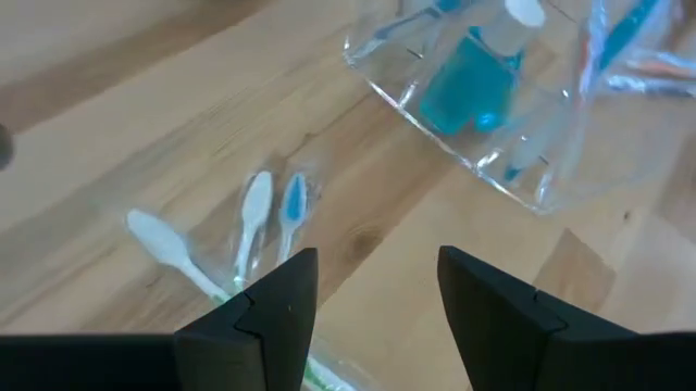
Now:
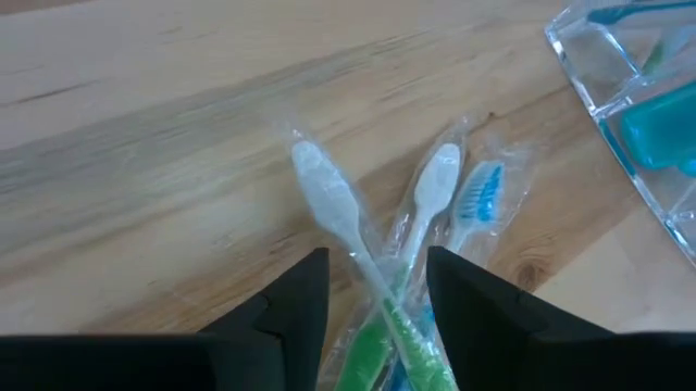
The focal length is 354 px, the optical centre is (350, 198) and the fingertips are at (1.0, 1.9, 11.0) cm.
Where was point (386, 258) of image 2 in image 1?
[230, 267]
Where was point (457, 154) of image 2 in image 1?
[268, 178]
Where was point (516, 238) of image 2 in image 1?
[345, 221]
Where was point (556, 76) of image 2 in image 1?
[360, 88]
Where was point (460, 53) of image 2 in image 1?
[276, 96]
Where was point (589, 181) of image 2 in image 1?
[405, 159]
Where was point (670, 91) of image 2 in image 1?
[443, 66]
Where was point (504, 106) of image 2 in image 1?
[318, 125]
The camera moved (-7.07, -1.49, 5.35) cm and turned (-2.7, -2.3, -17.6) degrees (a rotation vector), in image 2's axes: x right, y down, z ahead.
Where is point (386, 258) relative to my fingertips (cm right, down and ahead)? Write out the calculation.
In image 1: (230, 267)
Lens distortion: small
Corrected for the turn = (230, 267) rotated by (2.7, 2.3, 17.6) degrees = (234, 213)
Shift in x = 234 - 386 = -152 px
Pixels from centre = 234 - 350 = -116 px
Depth = (focal length * move right - pixels from centre * move ahead) / shift = (354 * (-7.07) - (-116) * 5.35) / (-152) = (-2502.78 - (-620.6)) / (-152) = -1882.18 / (-152) = 12.4 cm
Right of the camera = (x - centre x) * depth / focal length = (386 - 350) * 12.4 / 354 = 1.3 cm
Down from the camera = (y - centre y) * depth / focal length = (258 - 198) * 12.4 / 354 = 2.1 cm
From the fingertips = (right, down, depth) - fingertips = (1.3, 2.1, 12.4) - (1.0, 1.9, 11.0) = (0.3, 0.2, 1.4) cm
Between the fingers? maybe
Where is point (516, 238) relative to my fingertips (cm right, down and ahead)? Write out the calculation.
In image 1: (345, 221)
Lens distortion: small
Corrected for the turn = (345, 221) rotated by (2.7, 2.3, 17.6) degrees = (355, 204)
Shift in x = 355 - 516 = -161 px
Pixels from centre = 355 - 350 = 5 px
Depth = (focal length * move right - pixels from centre * move ahead) / shift = (354 * (-7.07) - 5 * 5.35) / (-161) = (-2502.78 - 26.75) / (-161) = -2529.53 / (-161) = 15.7 cm
Right of the camera = (x - centre x) * depth / focal length = (516 - 350) * 15.7 / 354 = 7.4 cm
Down from the camera = (y - centre y) * depth / focal length = (238 - 198) * 15.7 / 354 = 1.8 cm
From the fingertips = (right, down, depth) - fingertips = (7.4, 1.8, 15.7) - (1.0, 1.9, 11.0) = (6.4, -0.1, 4.7) cm
Between the fingers? no
